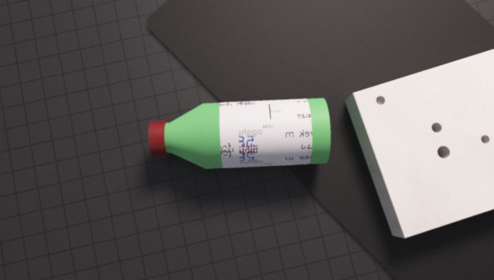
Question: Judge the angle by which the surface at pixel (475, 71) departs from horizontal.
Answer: about 0 deg

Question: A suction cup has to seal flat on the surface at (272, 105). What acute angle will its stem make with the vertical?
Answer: about 48 deg

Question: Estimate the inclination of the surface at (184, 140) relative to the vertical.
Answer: about 58 deg

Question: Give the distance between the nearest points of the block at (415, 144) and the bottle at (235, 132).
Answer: about 0.03 meters

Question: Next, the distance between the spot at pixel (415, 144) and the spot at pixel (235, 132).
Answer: about 0.16 meters

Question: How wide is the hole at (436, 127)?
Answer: about 0.01 meters

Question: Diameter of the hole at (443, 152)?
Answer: about 0.01 meters

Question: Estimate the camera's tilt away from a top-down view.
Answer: about 8 deg

